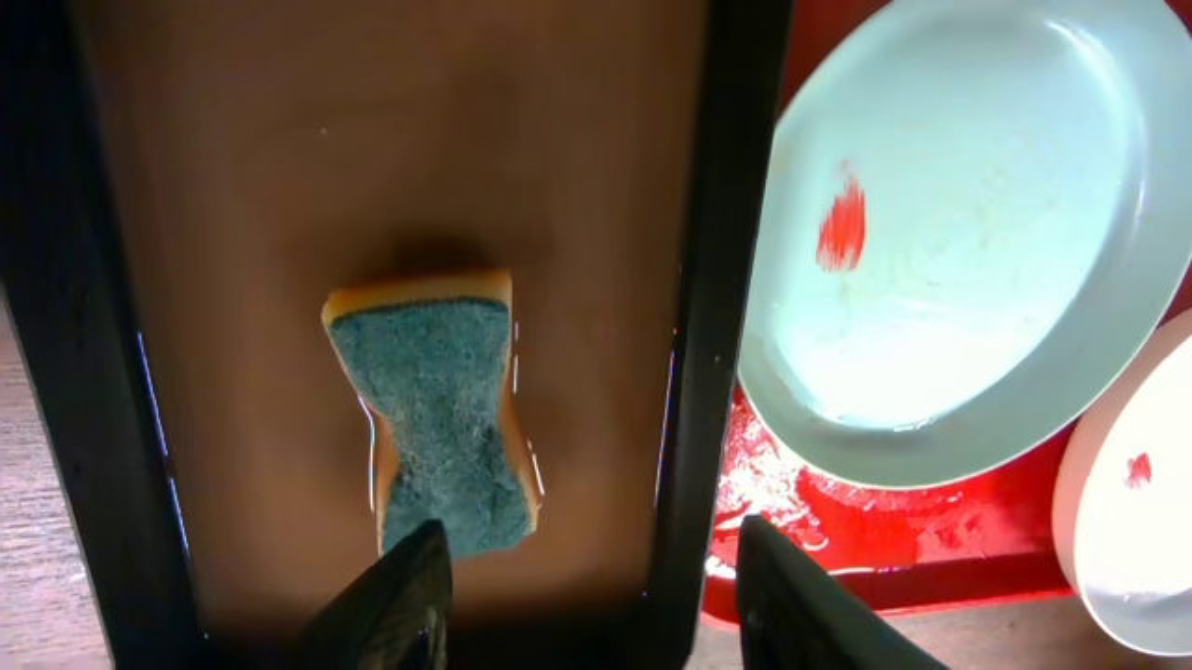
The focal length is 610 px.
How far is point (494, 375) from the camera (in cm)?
18.1
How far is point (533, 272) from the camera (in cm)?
20.5
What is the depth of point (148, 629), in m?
0.19
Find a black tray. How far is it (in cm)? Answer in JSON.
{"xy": [699, 280], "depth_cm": 20.9}
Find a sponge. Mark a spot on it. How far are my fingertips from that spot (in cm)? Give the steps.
Where the fingertips would meet: at (594, 549), depth ≈ 9.5 cm
Sponge: at (438, 419), depth ≈ 18.1 cm
Ahead = object depth - fingertip depth = 18.1 - 9.5 = 8.6 cm
Right of the fingertips ≈ -4.8 cm
Down from the fingertips ≈ -0.9 cm
Straight-line distance = sqrt(ahead^2 + right^2 + down^2) = sqrt(8.6^2 + (-4.8)^2 + (-0.9)^2) = 9.9 cm
